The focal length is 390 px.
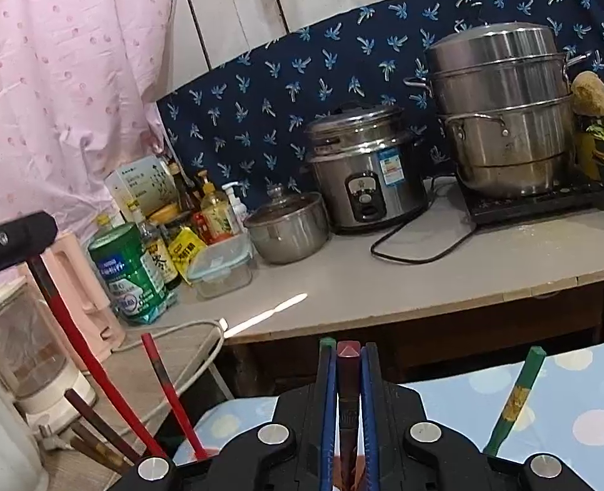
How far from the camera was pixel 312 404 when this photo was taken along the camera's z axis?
9.1cm

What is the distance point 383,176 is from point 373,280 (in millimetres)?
249

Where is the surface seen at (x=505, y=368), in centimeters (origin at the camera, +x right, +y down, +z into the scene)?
(23.6, 14.4, 39.3)

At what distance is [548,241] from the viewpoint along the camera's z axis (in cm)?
55.1

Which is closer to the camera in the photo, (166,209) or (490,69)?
(490,69)

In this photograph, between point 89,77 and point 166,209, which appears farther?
point 166,209

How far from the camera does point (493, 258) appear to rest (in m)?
0.57

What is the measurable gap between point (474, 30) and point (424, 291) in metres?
0.47

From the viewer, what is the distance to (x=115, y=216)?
1.00 m

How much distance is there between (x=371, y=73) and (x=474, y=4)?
344mm

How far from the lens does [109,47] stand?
885 millimetres

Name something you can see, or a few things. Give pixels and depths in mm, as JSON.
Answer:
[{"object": "dark red-brown chopstick", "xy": [348, 406], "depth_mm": 112}]

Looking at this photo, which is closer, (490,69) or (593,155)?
(490,69)

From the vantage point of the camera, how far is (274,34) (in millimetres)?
1069

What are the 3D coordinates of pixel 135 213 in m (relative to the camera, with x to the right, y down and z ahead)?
(-0.413, -0.081, 0.899)

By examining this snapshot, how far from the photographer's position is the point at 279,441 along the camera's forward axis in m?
0.07

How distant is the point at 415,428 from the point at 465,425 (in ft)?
1.11

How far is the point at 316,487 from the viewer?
6.4 cm
